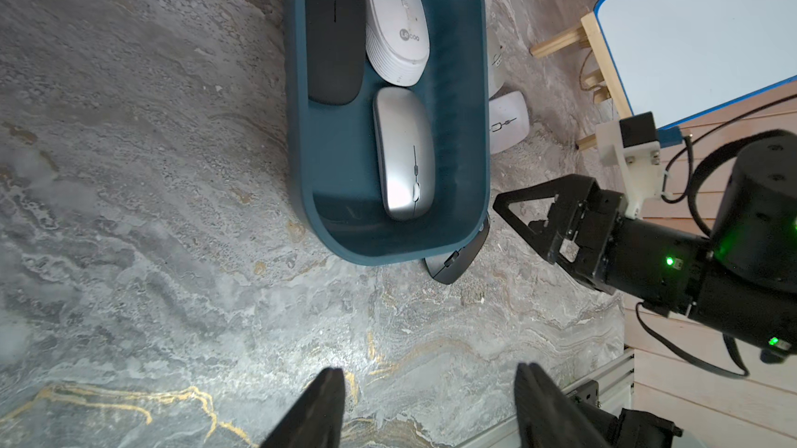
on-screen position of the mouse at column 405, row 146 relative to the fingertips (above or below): above
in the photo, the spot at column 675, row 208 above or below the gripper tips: above
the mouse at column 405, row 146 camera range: 27 cm
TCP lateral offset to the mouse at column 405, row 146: 2 cm to the left
